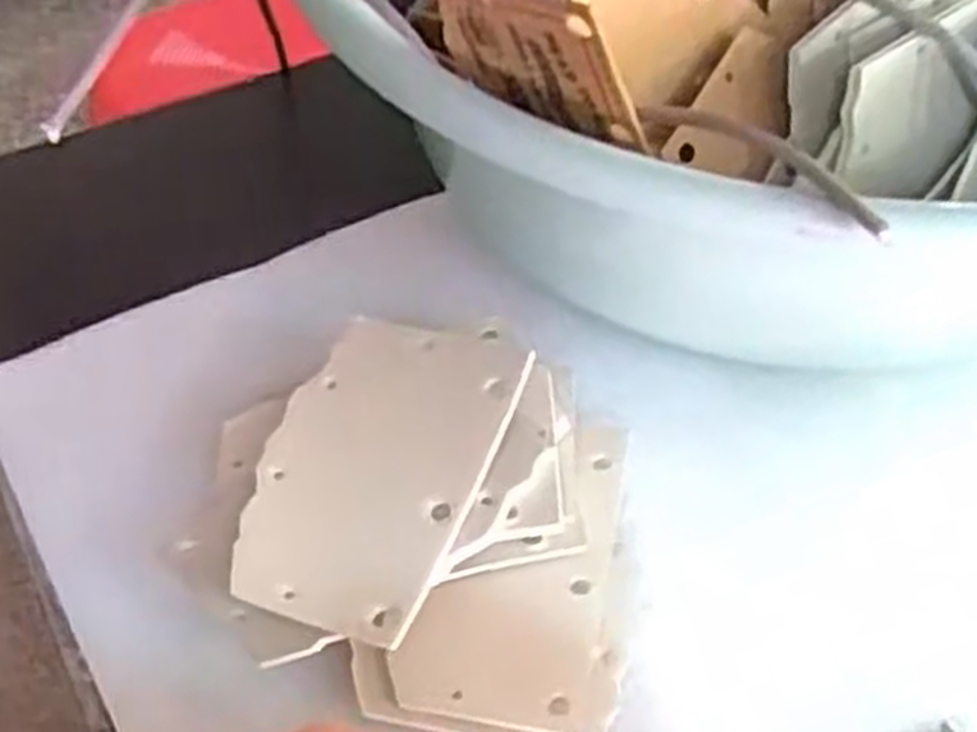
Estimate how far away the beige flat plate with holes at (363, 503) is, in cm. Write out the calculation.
Edges: (433, 329), (304, 624)
Physical size ~ 7.8 cm
Size in the image = sqrt((433 - 304)**2 + (624 - 329)**2) = 322 px
Focal length ~ 1160 px
Depth = focal length * physical size / size in the image = 1160 * 7.8 / 322 = 28.1 cm
